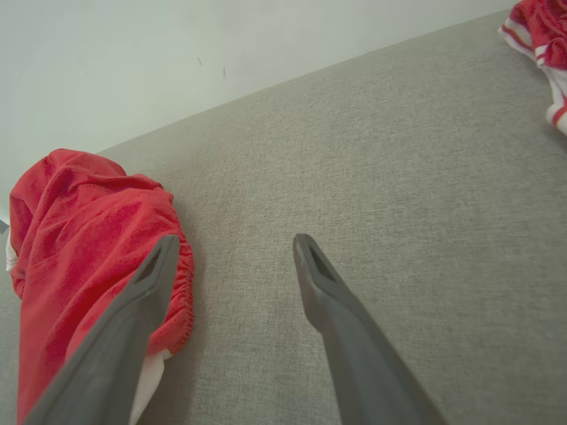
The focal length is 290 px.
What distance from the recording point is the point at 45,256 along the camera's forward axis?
195 millimetres

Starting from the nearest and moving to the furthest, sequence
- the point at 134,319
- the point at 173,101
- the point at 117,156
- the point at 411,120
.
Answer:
the point at 134,319
the point at 411,120
the point at 117,156
the point at 173,101

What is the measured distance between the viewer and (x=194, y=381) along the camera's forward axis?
5.75 inches

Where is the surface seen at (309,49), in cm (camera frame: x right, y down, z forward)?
(3.8, -25.5, 48.1)

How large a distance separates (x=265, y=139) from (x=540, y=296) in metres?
0.223

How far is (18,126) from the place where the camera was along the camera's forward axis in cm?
63.9

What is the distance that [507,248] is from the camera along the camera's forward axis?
139mm

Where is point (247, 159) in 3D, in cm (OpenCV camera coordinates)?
(-3.3, -4.9, 26.7)

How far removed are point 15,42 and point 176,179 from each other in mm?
554

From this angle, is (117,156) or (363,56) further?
(117,156)

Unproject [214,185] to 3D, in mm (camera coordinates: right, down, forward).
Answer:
(-63, -24, 258)

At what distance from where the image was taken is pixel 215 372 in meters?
0.145

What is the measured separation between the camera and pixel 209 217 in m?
0.229

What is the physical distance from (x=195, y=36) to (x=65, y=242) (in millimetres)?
426

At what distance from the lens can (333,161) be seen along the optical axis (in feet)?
0.728

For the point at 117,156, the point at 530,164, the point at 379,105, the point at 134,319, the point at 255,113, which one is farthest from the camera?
the point at 117,156

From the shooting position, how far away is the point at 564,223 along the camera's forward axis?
13.8 cm

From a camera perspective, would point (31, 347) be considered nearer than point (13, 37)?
Yes

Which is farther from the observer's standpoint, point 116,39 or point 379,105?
point 116,39

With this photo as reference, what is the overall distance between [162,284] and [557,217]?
17.0 centimetres

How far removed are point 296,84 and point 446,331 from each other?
301 mm

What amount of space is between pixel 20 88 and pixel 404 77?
757 millimetres

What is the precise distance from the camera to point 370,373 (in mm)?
61
